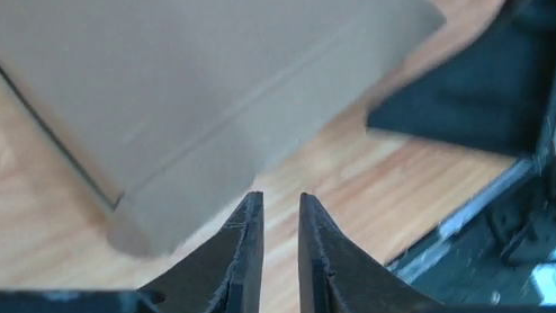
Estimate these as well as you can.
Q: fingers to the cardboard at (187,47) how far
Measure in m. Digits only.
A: 0.112
